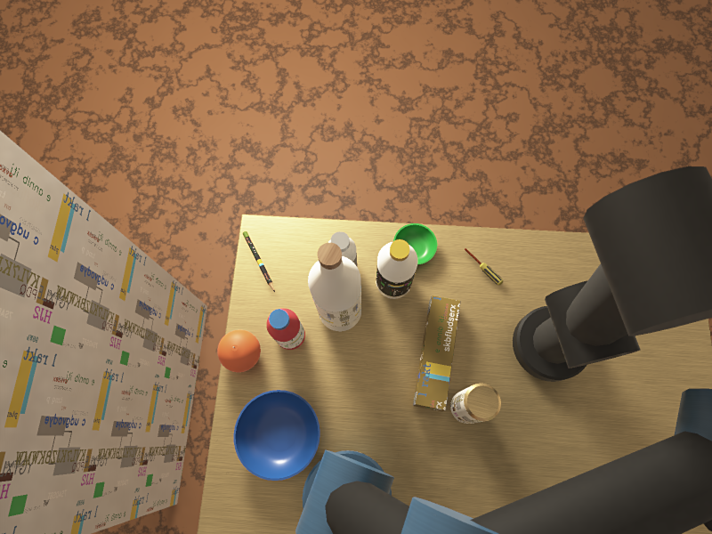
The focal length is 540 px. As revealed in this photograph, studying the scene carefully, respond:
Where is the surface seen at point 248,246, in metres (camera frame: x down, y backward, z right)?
(-0.038, -0.979, -0.196)

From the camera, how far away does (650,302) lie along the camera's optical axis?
38.2 centimetres

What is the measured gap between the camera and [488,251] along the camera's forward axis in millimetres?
974

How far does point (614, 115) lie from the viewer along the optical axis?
6.655 ft

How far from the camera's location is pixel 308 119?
2.04 m

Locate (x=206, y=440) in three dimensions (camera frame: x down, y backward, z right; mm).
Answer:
(547, -1691, -471)

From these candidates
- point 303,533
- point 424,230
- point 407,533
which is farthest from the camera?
point 424,230

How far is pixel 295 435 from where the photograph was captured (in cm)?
87.7

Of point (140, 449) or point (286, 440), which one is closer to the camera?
point (286, 440)

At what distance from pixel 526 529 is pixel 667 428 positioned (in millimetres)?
534

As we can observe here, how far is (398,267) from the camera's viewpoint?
0.82 metres

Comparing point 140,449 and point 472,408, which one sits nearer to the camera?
point 472,408

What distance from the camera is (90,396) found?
3.564 ft

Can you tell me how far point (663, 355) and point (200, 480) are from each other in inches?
53.07

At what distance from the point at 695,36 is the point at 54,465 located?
2.57 meters

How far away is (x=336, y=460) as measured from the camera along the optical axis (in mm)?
728

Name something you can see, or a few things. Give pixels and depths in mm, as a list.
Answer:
- can [475, 404]: 762 mm
- screwdriver [488, 271]: 949 mm
- box [437, 353]: 880 mm
- bottle [286, 328]: 819 mm

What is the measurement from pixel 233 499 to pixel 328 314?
0.34m
